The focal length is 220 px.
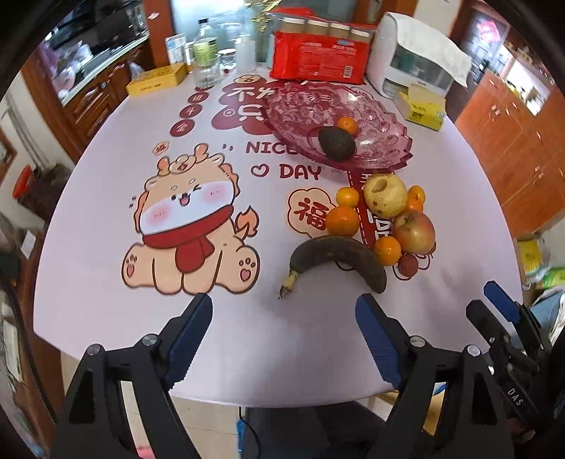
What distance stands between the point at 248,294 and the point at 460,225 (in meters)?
0.431

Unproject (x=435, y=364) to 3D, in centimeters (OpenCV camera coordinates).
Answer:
(5.8, 4.6, 5.6)

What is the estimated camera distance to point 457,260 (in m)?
0.304

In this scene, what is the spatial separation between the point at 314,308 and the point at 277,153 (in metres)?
0.265

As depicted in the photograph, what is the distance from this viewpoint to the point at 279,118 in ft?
1.144

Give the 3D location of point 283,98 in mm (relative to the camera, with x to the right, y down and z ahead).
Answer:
(4, -273, 357)

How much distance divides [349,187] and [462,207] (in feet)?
1.015

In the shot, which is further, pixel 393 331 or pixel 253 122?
pixel 253 122

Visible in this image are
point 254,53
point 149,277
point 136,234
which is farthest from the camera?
point 254,53

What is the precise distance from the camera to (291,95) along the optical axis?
36.7 centimetres

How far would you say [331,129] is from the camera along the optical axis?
33.0cm

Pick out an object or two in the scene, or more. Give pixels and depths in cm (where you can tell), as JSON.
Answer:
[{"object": "tablecloth", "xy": [106, 197], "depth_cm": 30.6}, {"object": "yellow apple", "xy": [385, 194], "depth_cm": 27.5}, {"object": "pink glass fruit bowl", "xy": [388, 116]}, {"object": "blackened banana", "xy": [338, 254], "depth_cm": 26.4}, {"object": "small orange", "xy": [346, 124], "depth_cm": 36.8}, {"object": "yellow tissue box", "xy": [420, 106], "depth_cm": 42.6}]

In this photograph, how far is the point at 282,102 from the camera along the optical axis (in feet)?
1.170

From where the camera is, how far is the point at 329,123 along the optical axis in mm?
410

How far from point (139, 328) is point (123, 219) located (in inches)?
7.07

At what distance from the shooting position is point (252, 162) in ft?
1.148

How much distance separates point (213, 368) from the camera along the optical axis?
0.726 feet

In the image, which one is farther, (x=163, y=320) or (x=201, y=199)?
(x=201, y=199)
